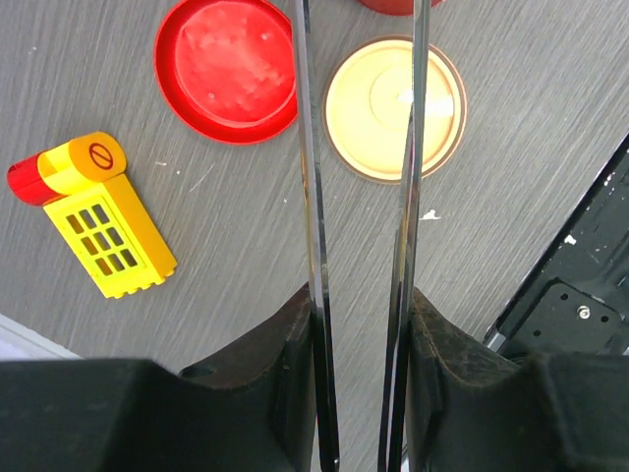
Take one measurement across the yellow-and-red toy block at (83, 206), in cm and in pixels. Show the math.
Real size ≈ 13.7 cm
Opposite edges: (55, 147), (126, 293)
Size in pixels = √((126 - 55)² + (293 - 147)²) = 162 px
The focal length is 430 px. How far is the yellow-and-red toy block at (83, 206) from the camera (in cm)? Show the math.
Depth = focal length × real size / size in pixels = 430 × 13.7 / 162 = 36.4 cm
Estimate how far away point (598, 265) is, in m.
0.356
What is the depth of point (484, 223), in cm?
36.1
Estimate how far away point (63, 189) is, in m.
0.342
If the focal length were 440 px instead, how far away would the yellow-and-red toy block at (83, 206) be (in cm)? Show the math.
Depth = focal length × real size / size in pixels = 440 × 13.7 / 162 = 37.2 cm
